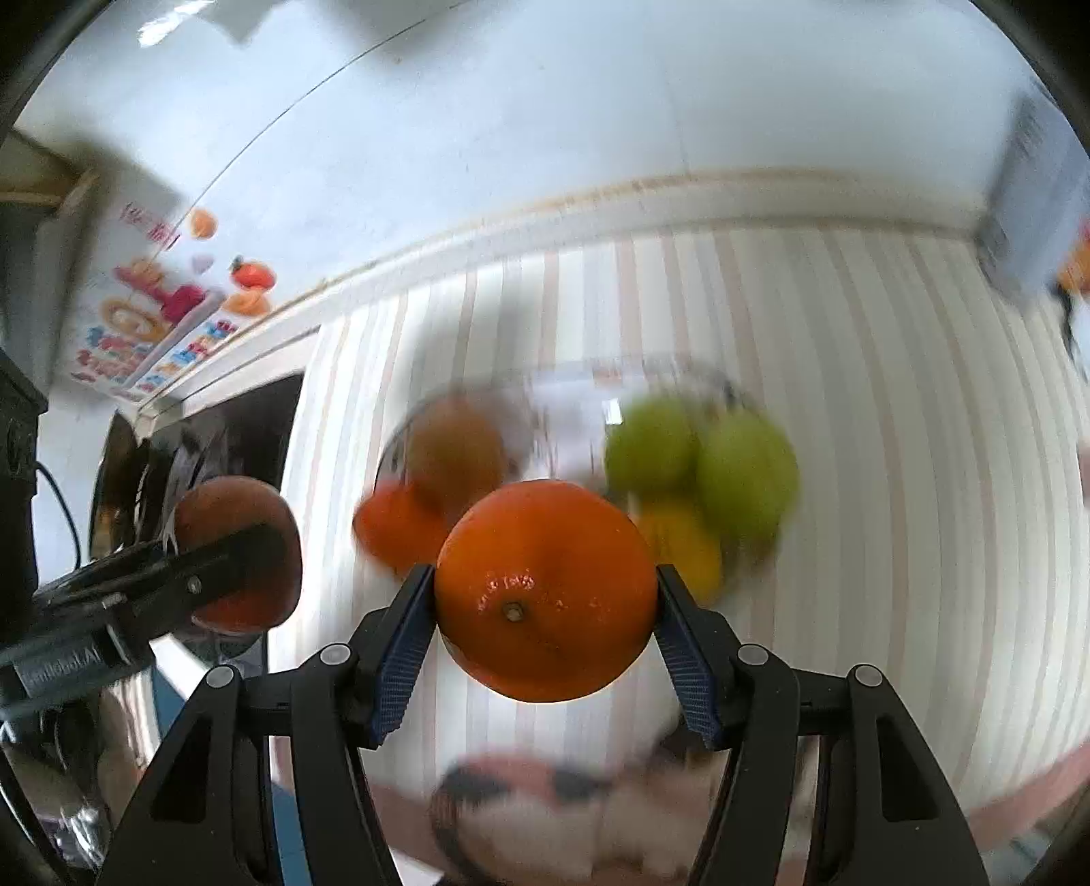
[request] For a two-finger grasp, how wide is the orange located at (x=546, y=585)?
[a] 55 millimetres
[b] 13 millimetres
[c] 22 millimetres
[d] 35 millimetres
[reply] [a] 55 millimetres
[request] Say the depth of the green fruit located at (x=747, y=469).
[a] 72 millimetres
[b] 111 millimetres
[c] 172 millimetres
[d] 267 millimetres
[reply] [c] 172 millimetres
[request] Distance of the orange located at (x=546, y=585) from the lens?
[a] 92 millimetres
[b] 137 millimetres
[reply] [a] 92 millimetres
